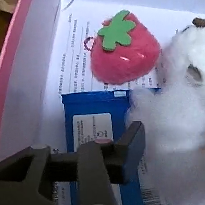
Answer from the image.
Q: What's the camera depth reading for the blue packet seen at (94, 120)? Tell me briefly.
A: 0.226 m from the camera.
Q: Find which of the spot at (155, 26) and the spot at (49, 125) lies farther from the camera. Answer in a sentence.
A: The spot at (155, 26) is farther.
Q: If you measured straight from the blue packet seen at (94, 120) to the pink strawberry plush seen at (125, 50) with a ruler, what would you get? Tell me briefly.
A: Best guess: 0.061 m.
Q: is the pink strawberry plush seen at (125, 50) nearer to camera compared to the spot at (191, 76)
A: Nope
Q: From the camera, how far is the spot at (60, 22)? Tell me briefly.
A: 0.287 m, roughly.
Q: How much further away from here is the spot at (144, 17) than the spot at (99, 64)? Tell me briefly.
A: Just about 0.060 m.
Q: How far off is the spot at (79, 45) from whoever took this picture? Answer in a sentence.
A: I'd estimate 0.277 m.
